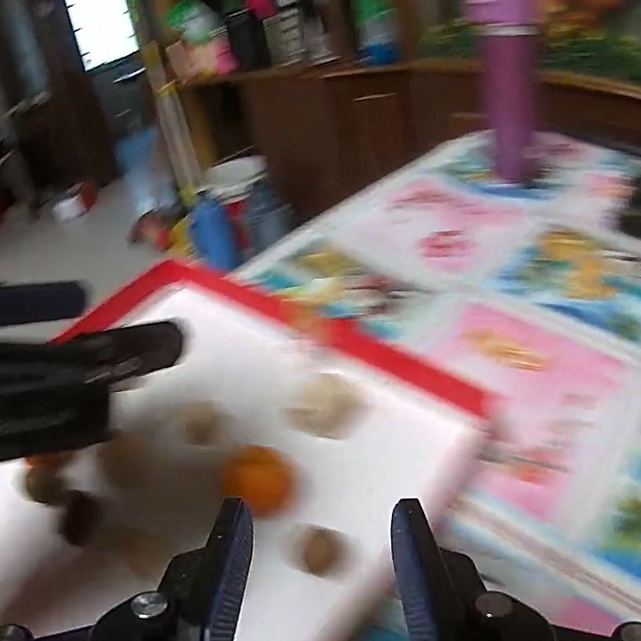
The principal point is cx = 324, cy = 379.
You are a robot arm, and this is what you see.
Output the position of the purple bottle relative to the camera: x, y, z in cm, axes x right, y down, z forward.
[16.0, -34.3, 32.6]
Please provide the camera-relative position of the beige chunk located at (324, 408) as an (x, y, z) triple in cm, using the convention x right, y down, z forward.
[0.2, 1.2, 23.5]
